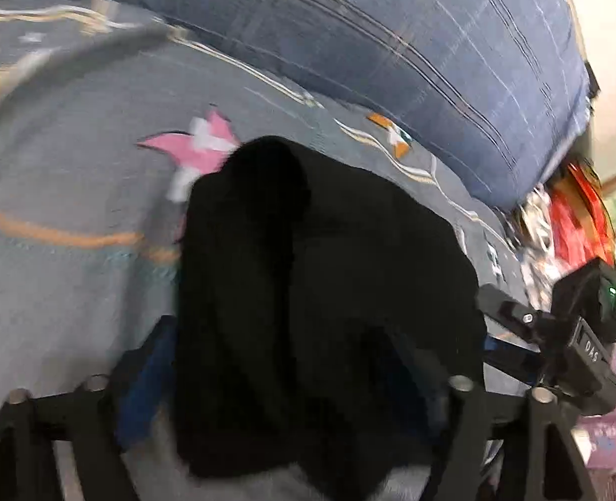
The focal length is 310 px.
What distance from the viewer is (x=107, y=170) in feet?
0.39

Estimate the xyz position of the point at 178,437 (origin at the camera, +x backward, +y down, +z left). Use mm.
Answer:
(-96, 74, 48)

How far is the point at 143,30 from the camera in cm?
16.0

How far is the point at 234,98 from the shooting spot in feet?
0.66

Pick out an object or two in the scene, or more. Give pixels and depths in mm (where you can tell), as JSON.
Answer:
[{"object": "grey patterned bedsheet", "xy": [32, 282], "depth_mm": 83}, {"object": "big blue plaid pillow", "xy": [331, 2], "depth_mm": 220}, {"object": "folded black pants", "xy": [321, 302]}]

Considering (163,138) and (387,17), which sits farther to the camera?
(387,17)

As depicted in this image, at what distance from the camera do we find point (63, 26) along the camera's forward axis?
0.12 metres

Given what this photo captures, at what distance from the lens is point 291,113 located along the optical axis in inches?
9.36

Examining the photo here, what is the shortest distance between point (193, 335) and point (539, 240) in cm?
85.1

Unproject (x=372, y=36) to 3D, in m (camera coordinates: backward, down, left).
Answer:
(-0.262, -0.223, -0.074)

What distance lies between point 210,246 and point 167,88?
119mm

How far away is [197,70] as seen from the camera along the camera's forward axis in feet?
0.61

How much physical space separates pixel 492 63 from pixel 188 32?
400 mm

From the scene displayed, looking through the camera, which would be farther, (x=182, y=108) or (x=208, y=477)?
(x=182, y=108)

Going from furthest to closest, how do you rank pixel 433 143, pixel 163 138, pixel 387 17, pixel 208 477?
pixel 433 143 > pixel 387 17 > pixel 163 138 > pixel 208 477

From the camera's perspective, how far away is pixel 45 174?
9.7 cm

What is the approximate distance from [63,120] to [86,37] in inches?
3.19

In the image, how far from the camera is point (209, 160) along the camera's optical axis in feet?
0.53
